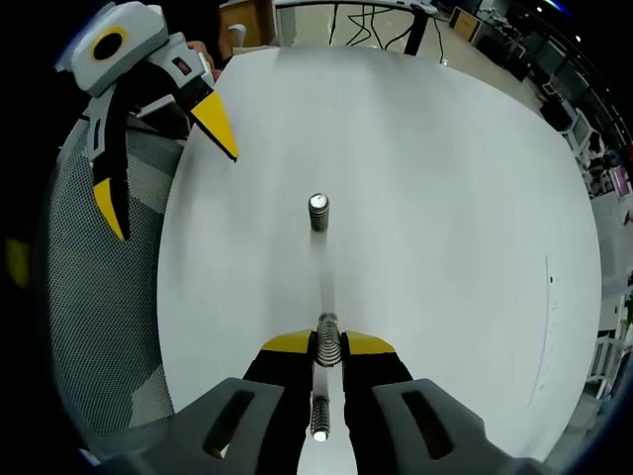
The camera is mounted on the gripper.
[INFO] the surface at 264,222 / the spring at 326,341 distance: 14 cm
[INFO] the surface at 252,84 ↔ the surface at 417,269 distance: 36 cm
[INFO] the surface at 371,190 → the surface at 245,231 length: 14 cm
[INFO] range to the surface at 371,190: 21 cm
